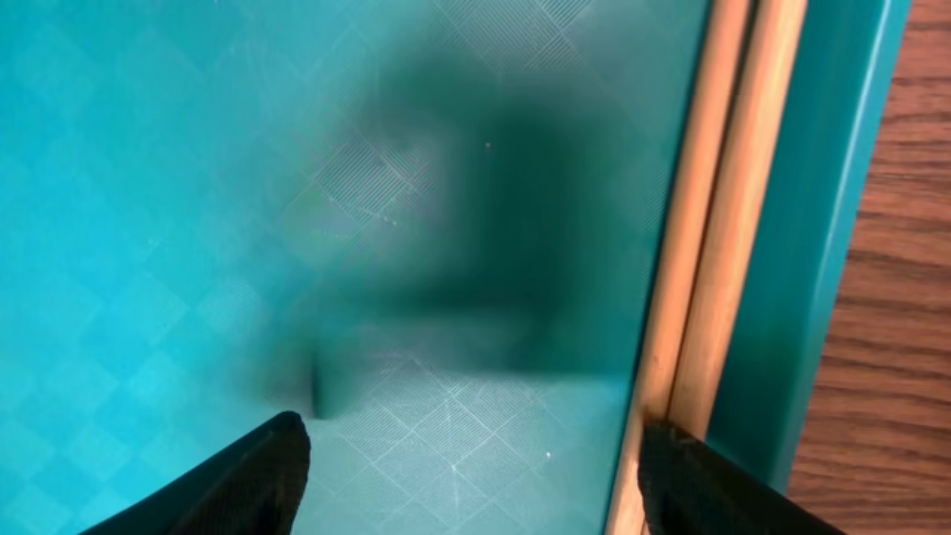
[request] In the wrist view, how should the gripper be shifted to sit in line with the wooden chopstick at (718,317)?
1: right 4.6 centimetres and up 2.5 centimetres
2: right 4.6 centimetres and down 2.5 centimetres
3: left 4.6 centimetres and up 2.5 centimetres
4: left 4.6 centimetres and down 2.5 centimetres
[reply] 1
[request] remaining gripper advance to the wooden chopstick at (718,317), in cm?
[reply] 0.5 centimetres.
